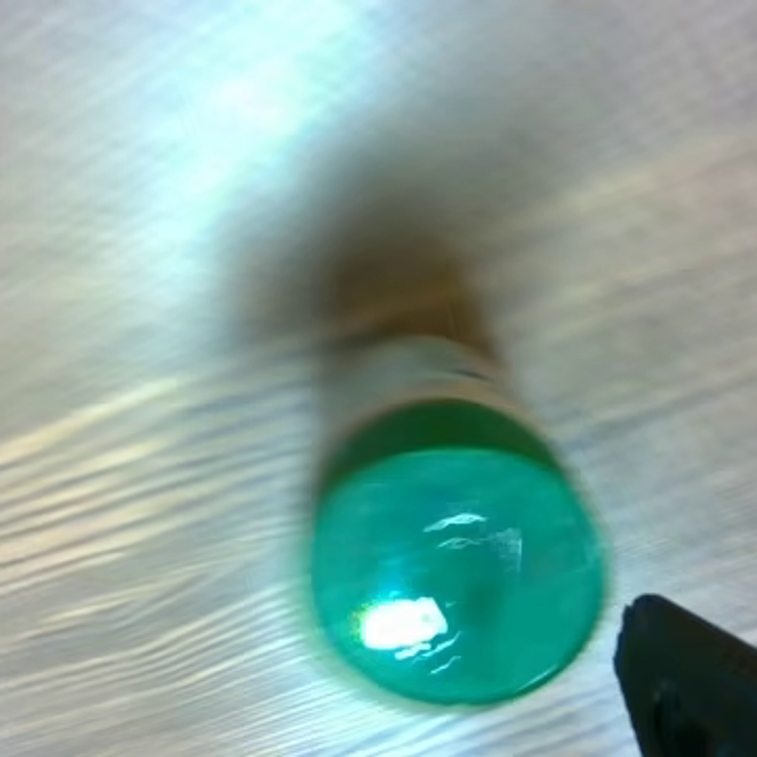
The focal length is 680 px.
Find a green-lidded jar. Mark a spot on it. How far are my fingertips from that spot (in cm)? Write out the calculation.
Where the fingertips would meet: pixel (303, 626), depth ≈ 9.5 cm
Green-lidded jar: pixel (459, 575), depth ≈ 14.0 cm
Ahead = object depth − fingertip depth = 14.0 − 9.5 = 4.5 cm
Right of the fingertips ≈ 3.2 cm
Down from the fingertips ≈ 0.6 cm
Total distance = √(ahead² + right² + down²) = √(4.5² + 3.2² + 0.6²) = 5.6 cm
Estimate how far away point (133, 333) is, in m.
0.219
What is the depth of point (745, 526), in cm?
22.5
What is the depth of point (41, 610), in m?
0.258
